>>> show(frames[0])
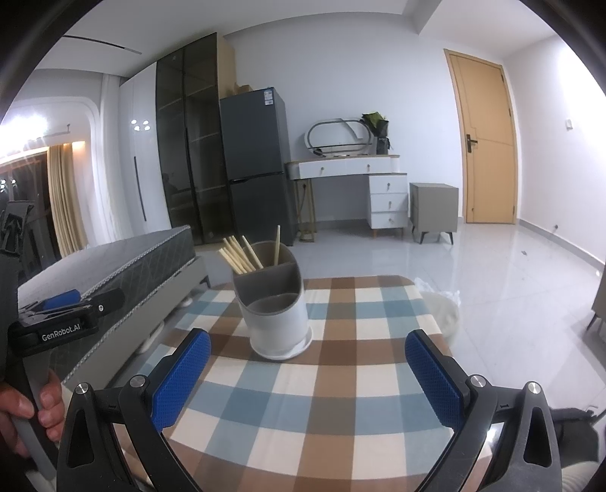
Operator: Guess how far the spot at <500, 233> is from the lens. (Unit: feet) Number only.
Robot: 6.0
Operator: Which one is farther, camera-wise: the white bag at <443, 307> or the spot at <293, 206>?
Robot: spot at <293, 206>
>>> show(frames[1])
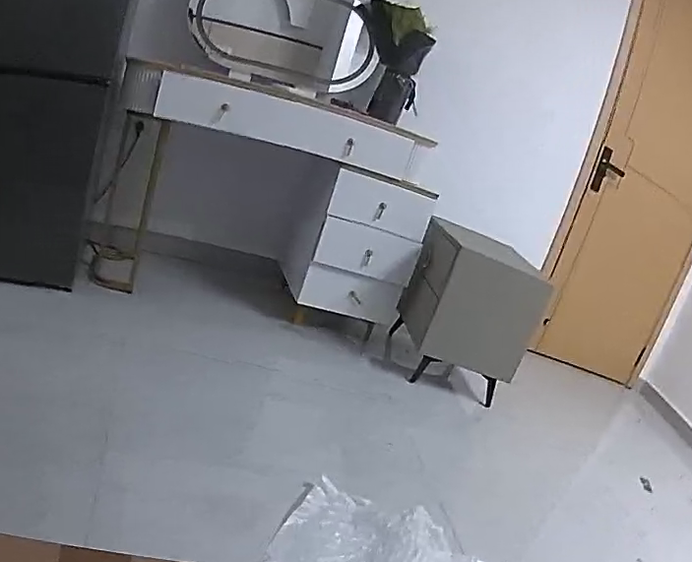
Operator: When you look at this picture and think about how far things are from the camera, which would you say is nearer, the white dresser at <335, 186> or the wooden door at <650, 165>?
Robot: white dresser
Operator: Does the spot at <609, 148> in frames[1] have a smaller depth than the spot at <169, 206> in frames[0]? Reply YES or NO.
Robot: NO.
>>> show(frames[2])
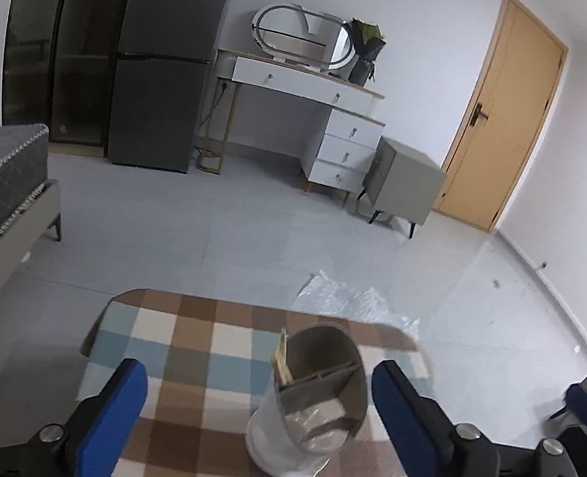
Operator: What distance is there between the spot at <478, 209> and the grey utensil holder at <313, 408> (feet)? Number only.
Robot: 10.0
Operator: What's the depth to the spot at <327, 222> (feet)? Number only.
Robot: 5.9
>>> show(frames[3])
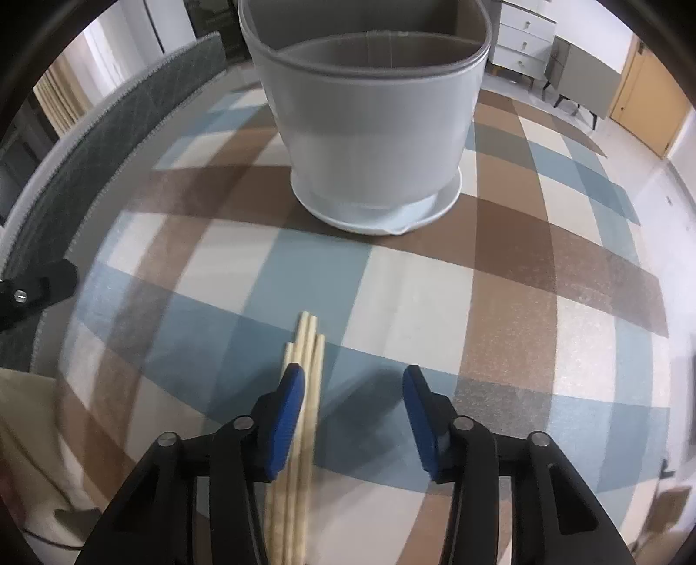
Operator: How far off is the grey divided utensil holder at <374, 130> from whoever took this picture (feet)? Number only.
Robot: 0.3
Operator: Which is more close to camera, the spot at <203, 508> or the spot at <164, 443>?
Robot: spot at <164, 443>
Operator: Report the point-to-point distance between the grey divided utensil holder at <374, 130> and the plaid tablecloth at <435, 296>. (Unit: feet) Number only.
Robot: 0.3
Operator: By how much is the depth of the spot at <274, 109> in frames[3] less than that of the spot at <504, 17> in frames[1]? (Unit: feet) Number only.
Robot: 6.9
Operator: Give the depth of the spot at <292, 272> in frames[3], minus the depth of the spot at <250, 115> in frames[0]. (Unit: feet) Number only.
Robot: -4.7
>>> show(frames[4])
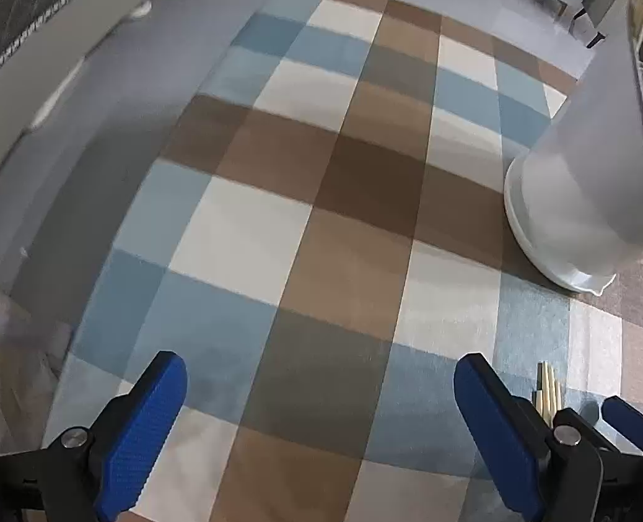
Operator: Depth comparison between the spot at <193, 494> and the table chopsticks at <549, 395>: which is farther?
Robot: table chopsticks at <549, 395>
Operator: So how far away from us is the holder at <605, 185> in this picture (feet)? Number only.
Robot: 0.5
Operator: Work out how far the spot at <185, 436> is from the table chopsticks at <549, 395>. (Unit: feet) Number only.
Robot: 0.7
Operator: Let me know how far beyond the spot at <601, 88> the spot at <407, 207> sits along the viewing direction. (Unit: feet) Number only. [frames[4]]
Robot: 0.3
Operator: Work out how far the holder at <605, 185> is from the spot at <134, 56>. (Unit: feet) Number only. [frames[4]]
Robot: 3.0
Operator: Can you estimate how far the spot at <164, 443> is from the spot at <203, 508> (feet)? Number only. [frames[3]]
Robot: 0.3
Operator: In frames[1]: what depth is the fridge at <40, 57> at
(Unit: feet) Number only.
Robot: 4.6
